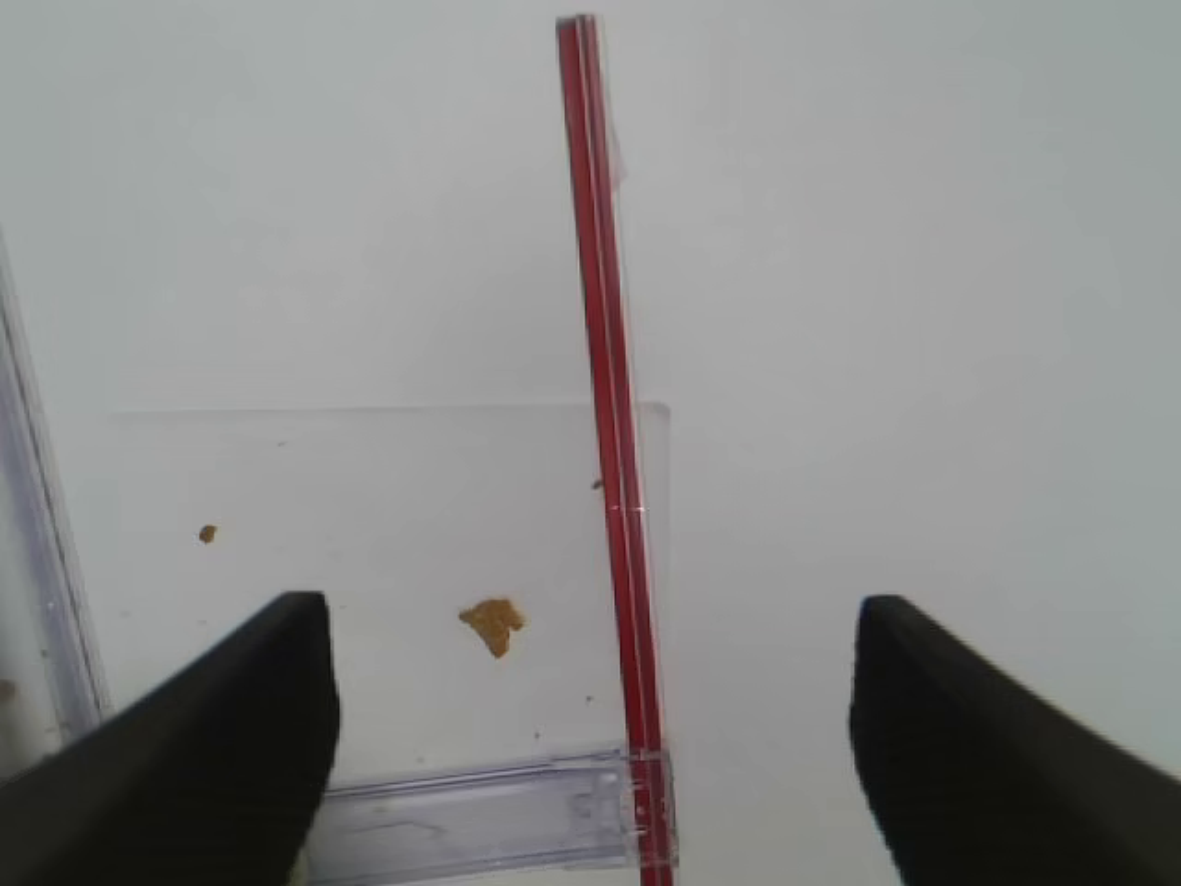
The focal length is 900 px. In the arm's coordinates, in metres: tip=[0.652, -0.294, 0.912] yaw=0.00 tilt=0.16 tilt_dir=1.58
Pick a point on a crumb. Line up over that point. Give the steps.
Crumb: pixel (493, 617)
Going straight down, the gripper lands at: (591, 422)
Error right in the image: about -0.029 m
Error up in the image: about -0.059 m
Image right, in the arm's axes = (cos(yaw), sin(yaw)) = (cos(0.00), sin(0.00)) = (1.000, 0.000)
Image up, in the arm's axes = (-sin(yaw), cos(yaw)) = (0.000, 1.000)
Move = error right * image right + error up * image up = -0.029 * (1.000, 0.000) + (-0.059) * (0.000, 1.000) = (-0.029, -0.059) m
Goal = tip + move = (0.652, -0.294) + (-0.029, -0.059) = (0.623, -0.353) m
Distance to move = sqrt((-0.029)^2 + (-0.059)^2) = 0.066 m
Already lined up (within 0.02 m)? 0.066 >= 0.02, so no
